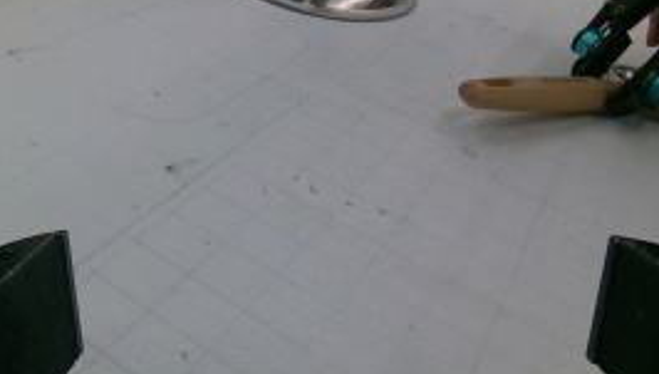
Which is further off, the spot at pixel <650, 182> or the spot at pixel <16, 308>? spot at pixel <650, 182>
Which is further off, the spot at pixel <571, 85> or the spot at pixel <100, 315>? spot at pixel <571, 85>
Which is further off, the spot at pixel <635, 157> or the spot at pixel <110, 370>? spot at pixel <635, 157>
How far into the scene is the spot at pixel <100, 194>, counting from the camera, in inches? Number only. 7.8
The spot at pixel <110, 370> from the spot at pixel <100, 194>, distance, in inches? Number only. 3.0
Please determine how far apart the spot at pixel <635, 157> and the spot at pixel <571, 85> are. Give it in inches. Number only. 2.1
